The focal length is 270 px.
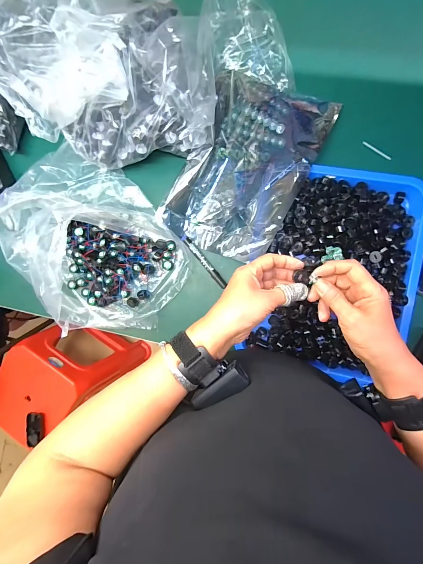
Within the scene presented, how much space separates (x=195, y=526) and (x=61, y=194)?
0.616m

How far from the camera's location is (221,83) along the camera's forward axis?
0.504 metres

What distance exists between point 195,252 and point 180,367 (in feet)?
0.998

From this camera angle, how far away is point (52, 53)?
0.453m

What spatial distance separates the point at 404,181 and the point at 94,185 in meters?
0.615

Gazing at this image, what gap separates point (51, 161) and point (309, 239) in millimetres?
567

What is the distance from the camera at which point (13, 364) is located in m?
0.931

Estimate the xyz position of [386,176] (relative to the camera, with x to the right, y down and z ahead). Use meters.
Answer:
(0.325, -0.196, 0.506)

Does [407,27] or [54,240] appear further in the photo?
[407,27]

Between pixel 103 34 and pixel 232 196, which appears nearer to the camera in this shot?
pixel 103 34

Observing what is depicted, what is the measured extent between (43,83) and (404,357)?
0.596 m

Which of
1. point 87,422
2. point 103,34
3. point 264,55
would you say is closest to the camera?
point 87,422

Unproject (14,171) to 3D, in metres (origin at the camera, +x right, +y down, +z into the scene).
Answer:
(-0.453, -0.254, 0.626)

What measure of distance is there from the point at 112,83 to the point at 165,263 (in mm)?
311

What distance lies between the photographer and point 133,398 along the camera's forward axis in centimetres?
27.8

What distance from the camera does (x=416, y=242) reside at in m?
0.491

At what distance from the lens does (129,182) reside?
563 mm

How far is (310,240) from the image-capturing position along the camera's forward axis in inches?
20.00

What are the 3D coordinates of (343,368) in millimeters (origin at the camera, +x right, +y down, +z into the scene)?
(252, 165, 519)

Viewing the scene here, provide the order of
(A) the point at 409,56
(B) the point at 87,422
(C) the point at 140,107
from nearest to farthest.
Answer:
1. (B) the point at 87,422
2. (C) the point at 140,107
3. (A) the point at 409,56

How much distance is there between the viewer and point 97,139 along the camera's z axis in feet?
1.662

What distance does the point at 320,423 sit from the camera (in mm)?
255

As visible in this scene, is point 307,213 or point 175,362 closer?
point 175,362
